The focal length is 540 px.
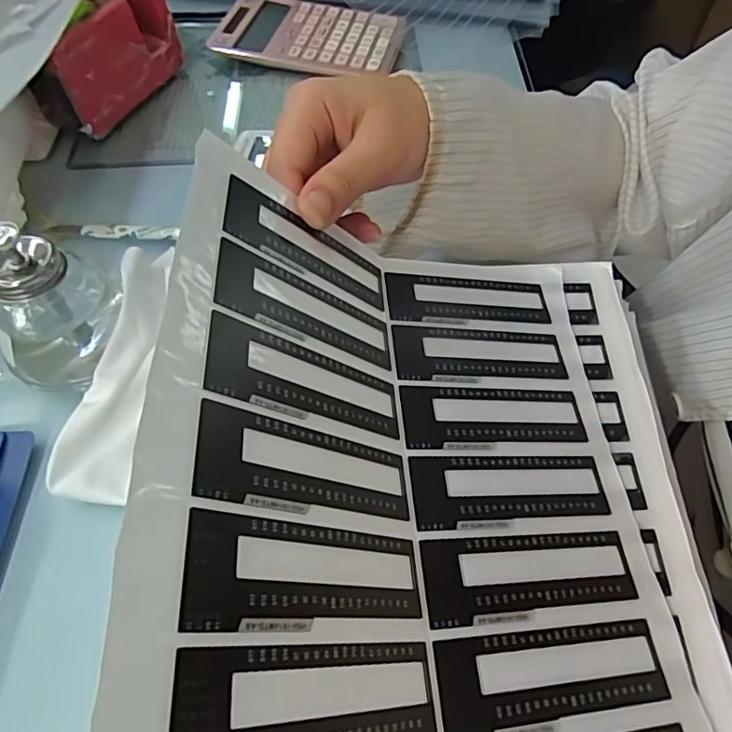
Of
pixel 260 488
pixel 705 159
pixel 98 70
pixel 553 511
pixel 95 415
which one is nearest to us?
pixel 260 488

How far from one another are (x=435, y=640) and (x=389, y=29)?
52.6 centimetres

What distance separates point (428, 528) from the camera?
0.21 metres

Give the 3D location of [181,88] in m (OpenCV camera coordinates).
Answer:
(-0.174, -0.264, 0.508)

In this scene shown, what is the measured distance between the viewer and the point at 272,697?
144mm

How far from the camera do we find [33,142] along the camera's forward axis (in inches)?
17.96

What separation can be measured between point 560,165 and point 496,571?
243mm

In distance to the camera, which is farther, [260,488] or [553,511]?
[553,511]

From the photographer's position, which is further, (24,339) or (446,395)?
(24,339)

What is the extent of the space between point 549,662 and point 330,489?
0.10 meters

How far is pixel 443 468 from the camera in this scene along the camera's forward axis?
0.22 metres

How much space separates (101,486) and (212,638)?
0.665 ft

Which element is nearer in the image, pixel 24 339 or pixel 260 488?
pixel 260 488

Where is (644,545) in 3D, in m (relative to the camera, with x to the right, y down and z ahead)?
(0.117, 0.074, 0.227)

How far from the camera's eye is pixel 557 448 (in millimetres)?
240

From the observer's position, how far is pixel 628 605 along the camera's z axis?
21.1 cm

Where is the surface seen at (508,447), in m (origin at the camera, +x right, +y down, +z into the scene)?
(0.062, 0.035, 0.235)

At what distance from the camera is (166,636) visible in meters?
0.13

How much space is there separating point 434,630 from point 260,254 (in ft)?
0.49

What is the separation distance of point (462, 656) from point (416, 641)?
18 millimetres

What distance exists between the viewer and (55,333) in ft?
1.10

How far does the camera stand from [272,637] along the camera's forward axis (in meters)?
0.15

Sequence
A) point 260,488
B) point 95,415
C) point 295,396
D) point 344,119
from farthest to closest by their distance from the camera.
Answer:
point 95,415
point 344,119
point 295,396
point 260,488
